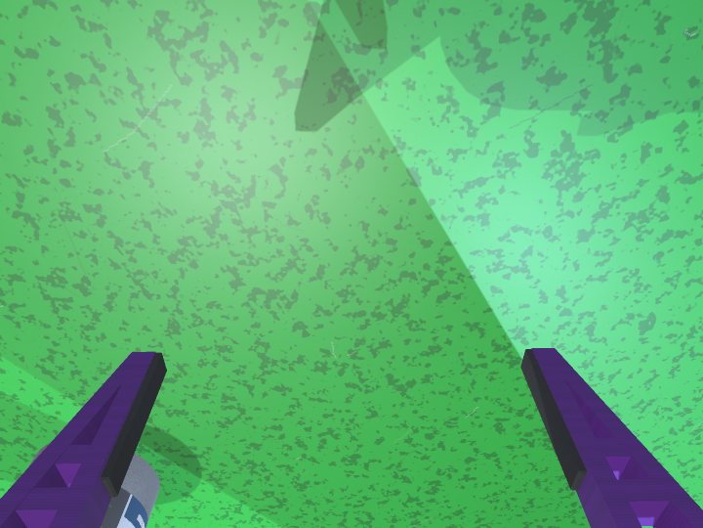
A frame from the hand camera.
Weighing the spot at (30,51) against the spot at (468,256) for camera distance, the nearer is the spot at (30,51).
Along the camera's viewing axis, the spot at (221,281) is 153 millimeters out.
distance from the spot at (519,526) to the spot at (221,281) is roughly 183 millimeters
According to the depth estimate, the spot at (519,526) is 228 millimeters from the camera.
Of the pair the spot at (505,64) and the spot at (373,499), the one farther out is the spot at (373,499).
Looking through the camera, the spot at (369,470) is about 206 millimeters away.
